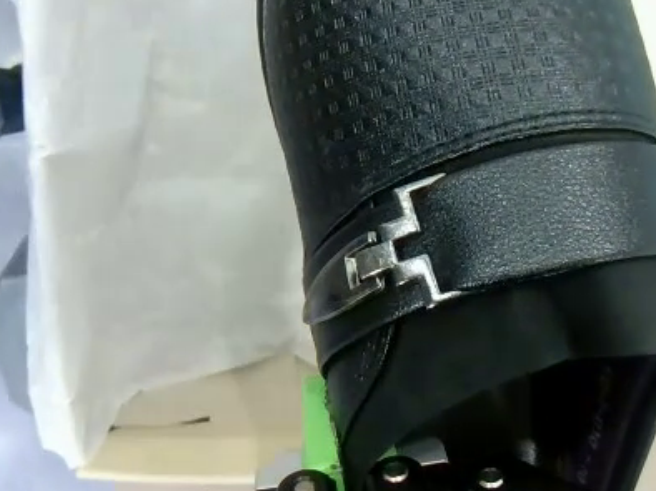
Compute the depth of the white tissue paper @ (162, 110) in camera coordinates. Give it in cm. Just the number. 27.8
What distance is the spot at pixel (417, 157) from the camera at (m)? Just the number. 0.105
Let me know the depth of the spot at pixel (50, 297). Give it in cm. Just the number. 21.1
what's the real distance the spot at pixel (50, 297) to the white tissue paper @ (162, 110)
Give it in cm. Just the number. 11.1
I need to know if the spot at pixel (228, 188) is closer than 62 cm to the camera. yes
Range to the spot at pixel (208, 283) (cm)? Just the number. 31.9
